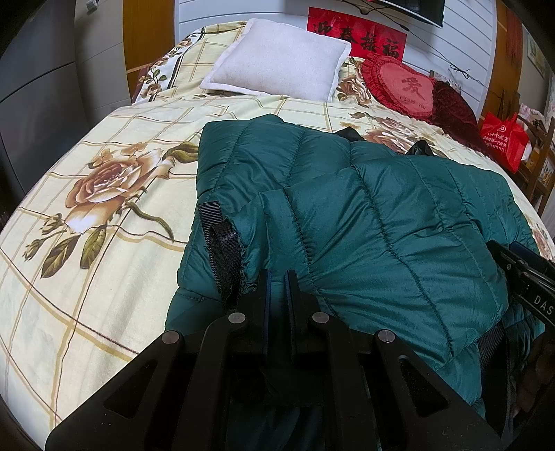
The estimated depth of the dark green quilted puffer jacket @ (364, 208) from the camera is 12.3 cm.
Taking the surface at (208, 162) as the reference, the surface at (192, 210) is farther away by 2.5 cm.
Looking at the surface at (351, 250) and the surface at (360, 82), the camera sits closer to the surface at (351, 250).
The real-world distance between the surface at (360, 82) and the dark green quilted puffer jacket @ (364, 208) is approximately 89.5 cm.
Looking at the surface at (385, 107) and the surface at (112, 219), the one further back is the surface at (385, 107).
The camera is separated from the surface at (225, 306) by 10.9 cm.
